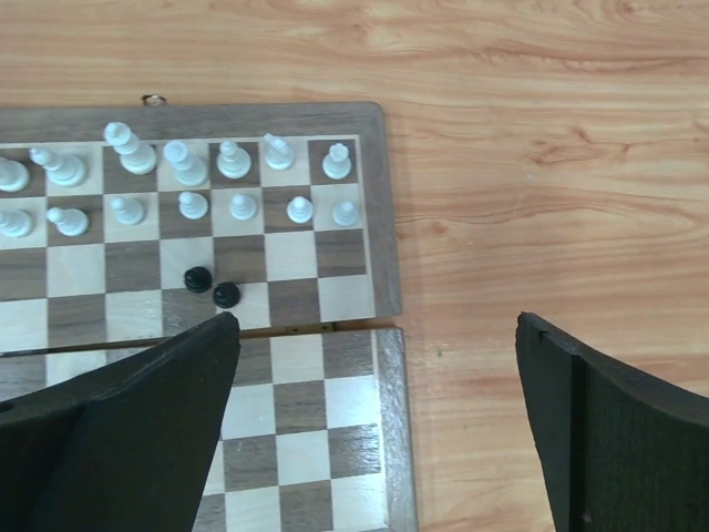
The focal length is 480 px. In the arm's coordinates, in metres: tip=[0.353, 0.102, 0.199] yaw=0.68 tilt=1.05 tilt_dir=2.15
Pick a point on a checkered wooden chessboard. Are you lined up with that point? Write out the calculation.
Checkered wooden chessboard: at (310, 468)
Where the gripper would land if it went straight down: (346, 335)
Offset right in the picture ≈ -0.020 m
Offset up in the picture ≈ -0.079 m
Picture right, in the arm's axes = (cos(yaw), sin(yaw)) = (cos(0.68), sin(0.68)) = (0.778, 0.629)
Picture up, in the arm's axes = (-sin(yaw), cos(yaw)) = (-0.629, 0.778)
Move = offset right × picture right + offset up × picture up = -0.020 × (0.778, 0.629) + (-0.079) × (-0.629, 0.778) = (0.034, -0.074) m
Goal = tip + move = (0.353, 0.102) + (0.034, -0.074) = (0.387, 0.028) m
Length of the move = √(0.034² + (-0.074)²) = 0.081 m
Lined up (within 0.02 m)? 0.081 ≥ 0.02, so no
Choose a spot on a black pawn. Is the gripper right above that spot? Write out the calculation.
Black pawn: at (225, 290)
Where the gripper would land if it went straight down: (346, 335)
Offset right in the picture ≈ -0.072 m
Offset up in the picture ≈ 0.025 m
Picture right, in the arm's axes = (cos(yaw), sin(yaw)) = (cos(0.68), sin(0.68)) = (0.778, 0.629)
Picture up, in the arm's axes = (-sin(yaw), cos(yaw)) = (-0.629, 0.778)
Move = offset right × picture right + offset up × picture up = -0.072 × (0.778, 0.629) + 0.025 × (-0.629, 0.778) = (-0.072, -0.026) m
Goal = tip + move = (0.353, 0.102) + (-0.072, -0.026) = (0.281, 0.076) m
Length of the move = √((-0.072)² + (-0.026)²) = 0.077 m
Lined up (within 0.02 m)? 0.077 ≥ 0.02, so no
